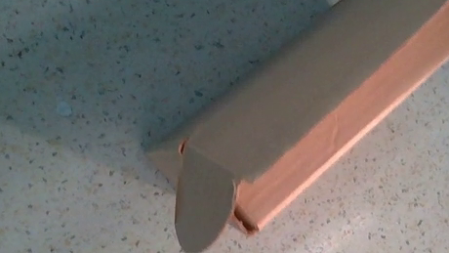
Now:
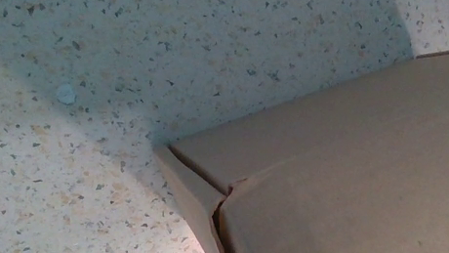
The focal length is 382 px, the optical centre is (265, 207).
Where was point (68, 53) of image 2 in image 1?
[56, 77]
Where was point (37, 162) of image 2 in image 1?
[60, 167]
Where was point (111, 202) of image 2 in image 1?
[124, 183]
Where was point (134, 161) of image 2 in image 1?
[131, 145]
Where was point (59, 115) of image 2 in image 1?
[64, 126]
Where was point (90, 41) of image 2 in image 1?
[68, 63]
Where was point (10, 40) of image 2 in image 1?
[12, 81]
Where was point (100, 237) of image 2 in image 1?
[125, 213]
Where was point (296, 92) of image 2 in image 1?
[240, 51]
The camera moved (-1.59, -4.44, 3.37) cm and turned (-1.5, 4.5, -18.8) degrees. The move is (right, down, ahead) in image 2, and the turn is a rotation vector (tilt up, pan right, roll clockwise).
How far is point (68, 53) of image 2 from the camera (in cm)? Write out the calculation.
Match in image 1: (56, 77)
Lens distortion: small
Without the rotation = (56, 77) rotated by (1.5, -4.5, 18.8) degrees = (72, -9)
Parallax in y = -9 - 53 = -62 px
Pixels from centre = -9 - 207 = -216 px
Depth = (focal length * move down - pixels from centre * move ahead) / parallax = (382 * (-4.44) - (-216) * 3.37) / (-62) = (-1696.08 - (-727.92)) / (-62) = -968.16 / (-62) = 15.6 cm
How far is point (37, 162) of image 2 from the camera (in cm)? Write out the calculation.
Match in image 1: (60, 167)
Lens distortion: small
Without the rotation = (60, 167) rotated by (1.5, -4.5, 18.8) degrees = (46, 83)
Parallax in y = 83 - 162 = -79 px
Pixels from centre = 83 - 207 = -124 px
Depth = (focal length * move down - pixels from centre * move ahead) / parallax = (382 * (-4.44) - (-124) * 3.37) / (-79) = (-1696.08 - (-417.88)) / (-79) = -1278.2 / (-79) = 16.2 cm
